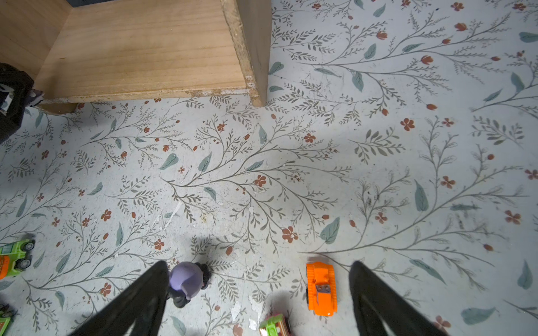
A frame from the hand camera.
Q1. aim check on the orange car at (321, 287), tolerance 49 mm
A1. no

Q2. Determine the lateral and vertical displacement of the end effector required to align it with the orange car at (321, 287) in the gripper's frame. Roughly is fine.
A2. It's 6 cm to the right and 10 cm down.

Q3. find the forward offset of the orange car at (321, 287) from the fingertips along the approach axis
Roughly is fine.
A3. It's 5 cm.

